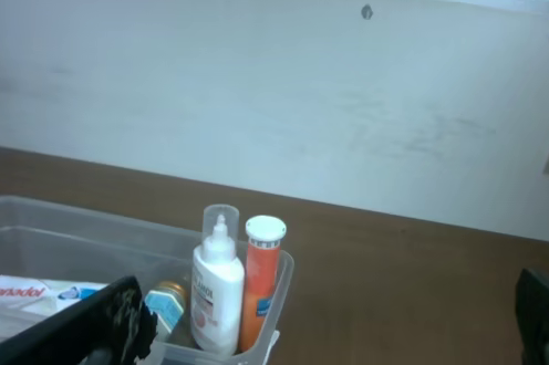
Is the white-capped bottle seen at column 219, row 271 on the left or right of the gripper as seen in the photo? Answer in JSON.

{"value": "left"}

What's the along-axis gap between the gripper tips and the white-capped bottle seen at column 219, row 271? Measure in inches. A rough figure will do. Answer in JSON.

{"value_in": 7}

